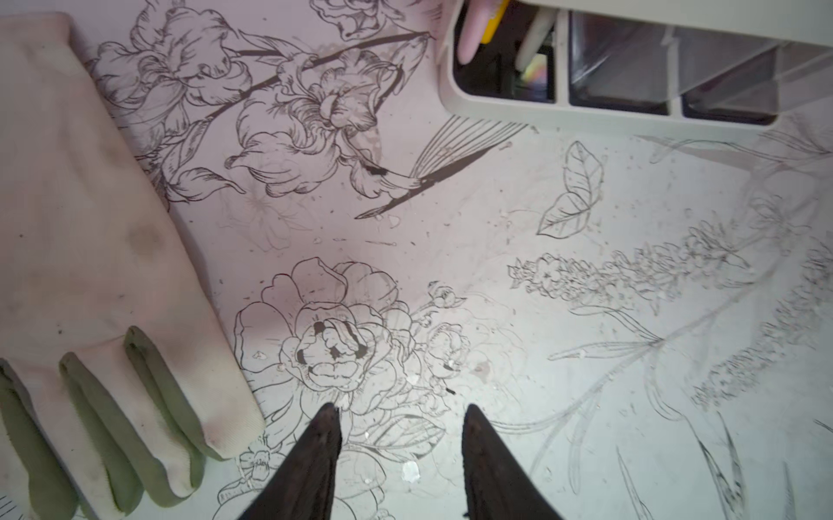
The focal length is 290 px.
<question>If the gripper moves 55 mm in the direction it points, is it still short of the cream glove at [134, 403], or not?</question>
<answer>Nope</answer>
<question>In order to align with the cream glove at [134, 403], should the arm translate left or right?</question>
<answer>left</answer>
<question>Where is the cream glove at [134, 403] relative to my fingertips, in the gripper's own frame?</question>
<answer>137 mm to the left, 44 mm down, 39 mm forward</answer>
